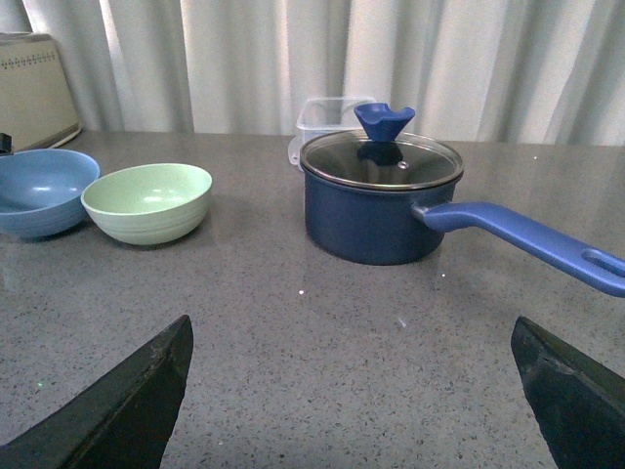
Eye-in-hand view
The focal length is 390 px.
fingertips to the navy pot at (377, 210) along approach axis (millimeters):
243
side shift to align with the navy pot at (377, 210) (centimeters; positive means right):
5.0
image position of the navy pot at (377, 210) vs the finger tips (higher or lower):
higher
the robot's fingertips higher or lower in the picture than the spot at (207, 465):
higher
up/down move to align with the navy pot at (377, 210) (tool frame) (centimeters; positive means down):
8.5
